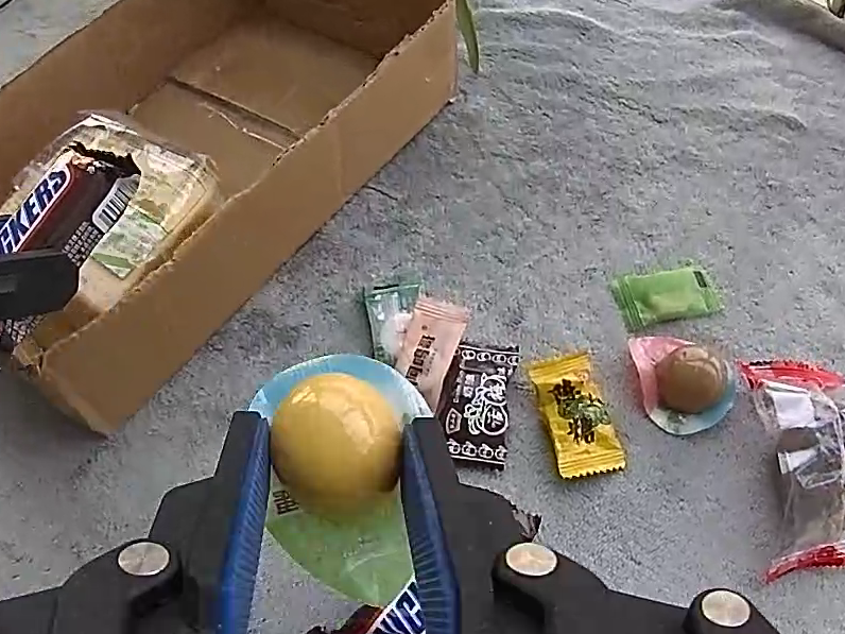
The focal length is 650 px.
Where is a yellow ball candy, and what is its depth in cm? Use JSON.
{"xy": [332, 430], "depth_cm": 11.6}
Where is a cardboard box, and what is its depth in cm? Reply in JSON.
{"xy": [291, 61], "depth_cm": 36.9}
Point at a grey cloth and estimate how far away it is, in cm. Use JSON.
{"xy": [651, 114], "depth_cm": 31.3}
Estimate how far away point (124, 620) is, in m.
0.066
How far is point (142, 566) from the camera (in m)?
0.075
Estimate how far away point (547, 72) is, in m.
0.341
